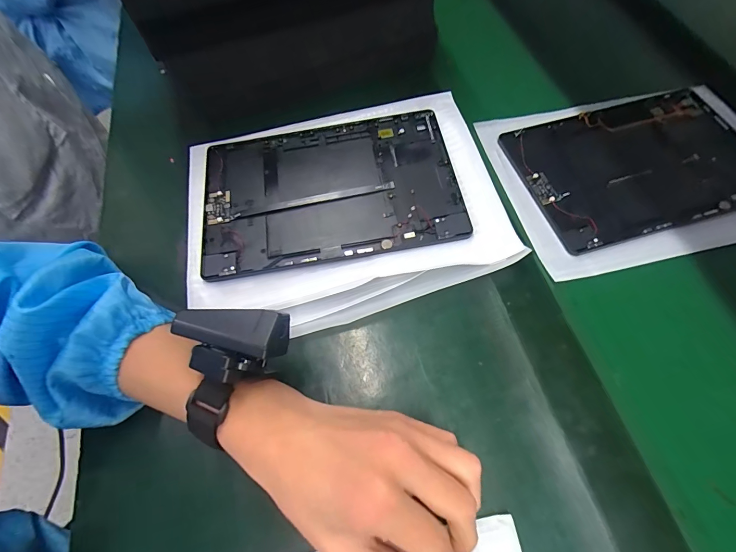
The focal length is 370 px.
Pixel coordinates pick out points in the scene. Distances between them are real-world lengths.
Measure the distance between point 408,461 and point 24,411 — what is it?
1.16m

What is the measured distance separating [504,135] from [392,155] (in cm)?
12.6

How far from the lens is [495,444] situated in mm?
263

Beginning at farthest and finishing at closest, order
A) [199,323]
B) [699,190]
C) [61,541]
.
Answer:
1. [699,190]
2. [61,541]
3. [199,323]

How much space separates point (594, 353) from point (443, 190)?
18.5 cm

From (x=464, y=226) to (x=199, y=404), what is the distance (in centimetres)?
24.3

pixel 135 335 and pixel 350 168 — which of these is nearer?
pixel 135 335

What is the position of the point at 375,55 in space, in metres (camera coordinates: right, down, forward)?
(0.008, -0.251, 0.417)

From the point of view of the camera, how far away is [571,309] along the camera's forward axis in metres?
0.30

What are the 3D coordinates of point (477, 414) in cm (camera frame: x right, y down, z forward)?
(8.2, 10.3, 27.3)

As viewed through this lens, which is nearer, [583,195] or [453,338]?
[453,338]

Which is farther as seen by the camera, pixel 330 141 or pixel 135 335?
pixel 330 141

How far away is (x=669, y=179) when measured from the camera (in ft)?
1.18

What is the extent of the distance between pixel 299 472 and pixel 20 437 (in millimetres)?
1094

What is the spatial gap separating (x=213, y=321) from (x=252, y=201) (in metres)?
0.15

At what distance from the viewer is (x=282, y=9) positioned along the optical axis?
1.189 feet

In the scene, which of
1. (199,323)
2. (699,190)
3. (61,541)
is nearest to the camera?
(199,323)

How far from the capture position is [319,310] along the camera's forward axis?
1.007 feet

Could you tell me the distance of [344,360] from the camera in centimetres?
29.8

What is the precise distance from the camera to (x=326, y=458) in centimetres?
20.4

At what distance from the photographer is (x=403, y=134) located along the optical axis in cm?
37.3

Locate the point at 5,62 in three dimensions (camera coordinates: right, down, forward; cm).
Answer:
(-44.8, -26.4, 45.3)

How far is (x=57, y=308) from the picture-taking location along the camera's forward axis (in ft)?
0.76
